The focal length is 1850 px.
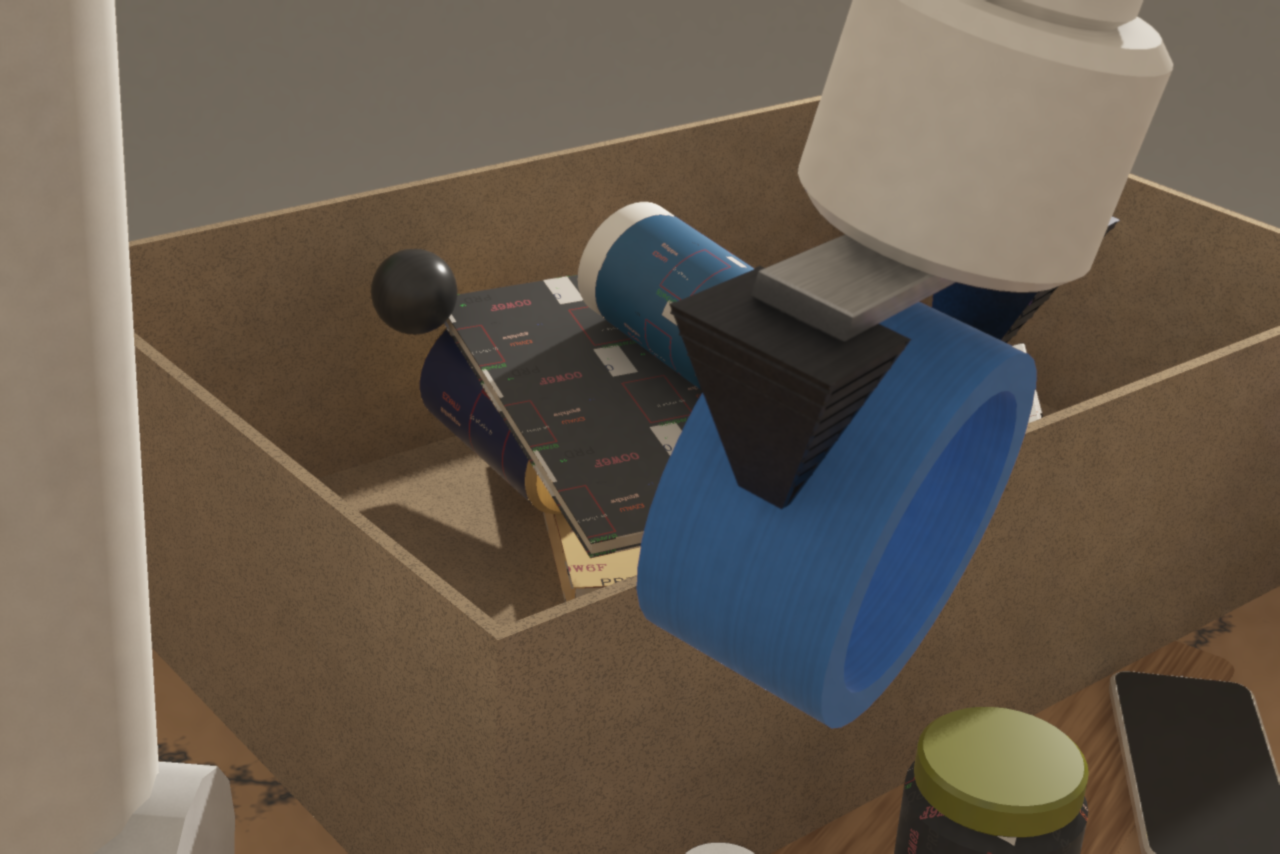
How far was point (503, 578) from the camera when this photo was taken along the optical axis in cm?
98.9

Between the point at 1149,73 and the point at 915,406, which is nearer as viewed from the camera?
the point at 1149,73

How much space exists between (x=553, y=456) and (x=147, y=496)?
19.4 centimetres

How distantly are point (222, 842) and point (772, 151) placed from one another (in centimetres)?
69.2

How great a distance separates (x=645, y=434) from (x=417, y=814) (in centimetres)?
26.4

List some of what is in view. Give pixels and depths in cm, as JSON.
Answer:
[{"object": "jar", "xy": [993, 787], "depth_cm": 69.2}]

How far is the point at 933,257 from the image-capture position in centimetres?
36.2

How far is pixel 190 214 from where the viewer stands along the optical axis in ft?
11.531

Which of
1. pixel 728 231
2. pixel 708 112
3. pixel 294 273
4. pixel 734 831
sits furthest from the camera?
pixel 708 112

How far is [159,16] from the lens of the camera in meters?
4.696

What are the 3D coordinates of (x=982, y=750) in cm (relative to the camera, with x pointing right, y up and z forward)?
(13.2, -12.5, 71.2)

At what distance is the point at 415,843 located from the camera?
2.425ft

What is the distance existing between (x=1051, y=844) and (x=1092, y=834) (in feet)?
0.489

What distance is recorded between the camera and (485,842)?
691 millimetres

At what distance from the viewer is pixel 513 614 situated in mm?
959

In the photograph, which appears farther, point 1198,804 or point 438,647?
point 1198,804

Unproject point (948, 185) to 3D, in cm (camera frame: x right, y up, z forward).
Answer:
(5.9, 4.7, 35.6)

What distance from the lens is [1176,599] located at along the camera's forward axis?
957 mm
